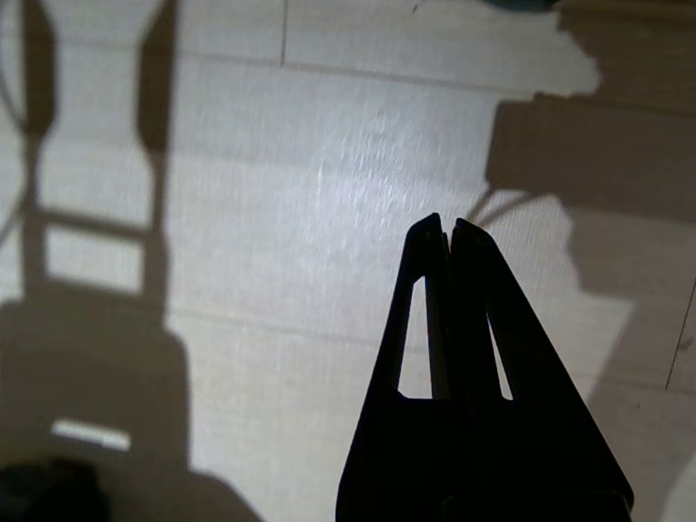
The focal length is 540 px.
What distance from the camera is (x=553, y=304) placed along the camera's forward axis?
0.382 m

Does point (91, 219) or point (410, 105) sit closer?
point (410, 105)

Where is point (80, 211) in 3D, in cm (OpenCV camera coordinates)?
(-20.6, -3.9, 44.1)

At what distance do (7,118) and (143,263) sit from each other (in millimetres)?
146

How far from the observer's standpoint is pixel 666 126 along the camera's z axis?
332 millimetres

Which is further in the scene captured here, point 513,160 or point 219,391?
point 219,391

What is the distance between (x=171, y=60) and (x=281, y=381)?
0.842ft

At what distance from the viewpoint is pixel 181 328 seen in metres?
0.452

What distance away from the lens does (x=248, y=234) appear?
1.368ft

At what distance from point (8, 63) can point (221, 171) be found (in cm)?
17.5

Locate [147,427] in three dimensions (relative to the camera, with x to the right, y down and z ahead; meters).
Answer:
(-0.171, 0.144, 0.487)

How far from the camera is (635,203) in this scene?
350 millimetres

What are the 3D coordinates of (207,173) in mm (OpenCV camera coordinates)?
(-102, -65, 410)

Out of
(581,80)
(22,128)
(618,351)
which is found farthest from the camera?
(22,128)

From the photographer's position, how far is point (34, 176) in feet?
1.446

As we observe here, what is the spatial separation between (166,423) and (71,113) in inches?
10.32

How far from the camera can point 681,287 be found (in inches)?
14.11

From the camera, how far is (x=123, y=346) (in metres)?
0.468

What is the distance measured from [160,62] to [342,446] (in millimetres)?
327

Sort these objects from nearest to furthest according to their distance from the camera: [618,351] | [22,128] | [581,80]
[581,80] < [618,351] < [22,128]

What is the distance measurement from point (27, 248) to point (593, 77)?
45.1 cm

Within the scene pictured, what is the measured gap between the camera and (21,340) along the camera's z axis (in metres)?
0.488

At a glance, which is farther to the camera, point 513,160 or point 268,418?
point 268,418
